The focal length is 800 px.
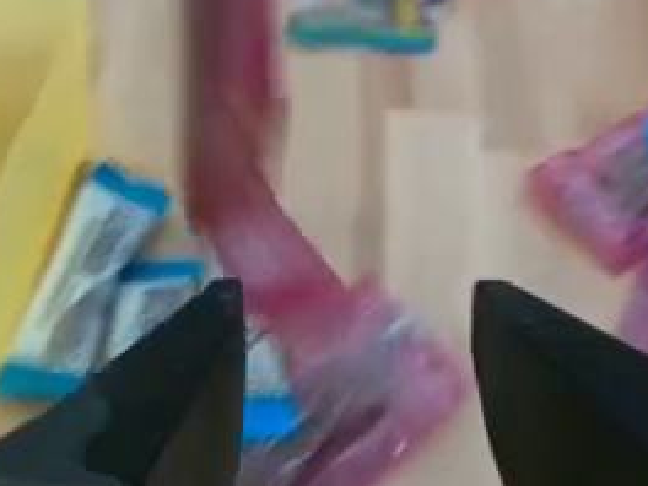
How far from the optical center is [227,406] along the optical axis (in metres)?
0.09

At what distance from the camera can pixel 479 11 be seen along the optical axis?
1.307 feet

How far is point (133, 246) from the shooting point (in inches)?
11.54

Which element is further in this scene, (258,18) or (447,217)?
(447,217)

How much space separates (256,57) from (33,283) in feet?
0.64

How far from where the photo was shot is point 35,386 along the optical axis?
265mm

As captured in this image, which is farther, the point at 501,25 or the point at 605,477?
the point at 501,25

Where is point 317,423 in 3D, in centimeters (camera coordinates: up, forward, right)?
(-5.9, 27.1, -0.2)

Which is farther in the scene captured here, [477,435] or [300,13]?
[300,13]

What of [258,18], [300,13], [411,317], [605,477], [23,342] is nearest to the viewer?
[605,477]

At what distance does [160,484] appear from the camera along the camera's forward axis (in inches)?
2.53

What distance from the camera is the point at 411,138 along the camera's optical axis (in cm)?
34.8

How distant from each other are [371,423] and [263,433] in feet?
0.12

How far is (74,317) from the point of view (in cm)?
27.4

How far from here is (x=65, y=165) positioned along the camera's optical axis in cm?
30.4

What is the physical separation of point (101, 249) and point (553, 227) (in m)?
0.18

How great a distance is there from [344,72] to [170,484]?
0.32m

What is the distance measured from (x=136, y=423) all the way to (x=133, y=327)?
8.51 inches

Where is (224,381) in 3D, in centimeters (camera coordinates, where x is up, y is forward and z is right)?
(-1.5, 8.7, -1.1)

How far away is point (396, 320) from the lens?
0.30 metres

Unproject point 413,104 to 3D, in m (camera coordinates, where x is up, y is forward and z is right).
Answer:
(0.063, 0.359, 0.040)

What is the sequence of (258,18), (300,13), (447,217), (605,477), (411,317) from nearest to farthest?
(605,477), (258,18), (411,317), (447,217), (300,13)

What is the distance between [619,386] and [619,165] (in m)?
0.29
